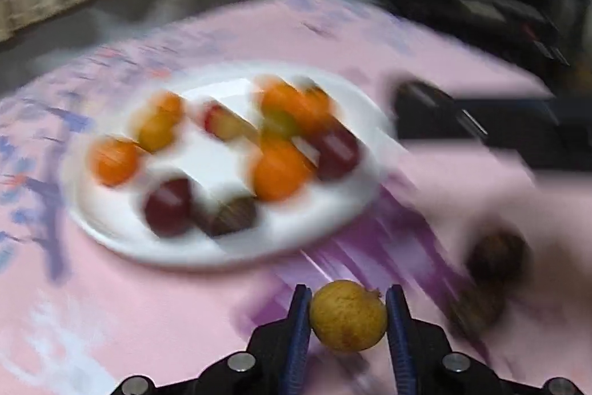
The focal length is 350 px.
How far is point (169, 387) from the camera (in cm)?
7.1
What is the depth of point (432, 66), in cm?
41.7
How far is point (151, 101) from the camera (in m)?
0.297
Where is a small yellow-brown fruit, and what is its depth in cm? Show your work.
Pixel: (348, 317)
Edge pixels: (346, 280), (350, 353)
Size in the image = √((350 - 346)² + (353 - 280)²) = 73 px
Physical size ≈ 2.5 cm
Depth = focal length × physical size / size in the image = 350 × 2.5 / 73 = 12.0 cm
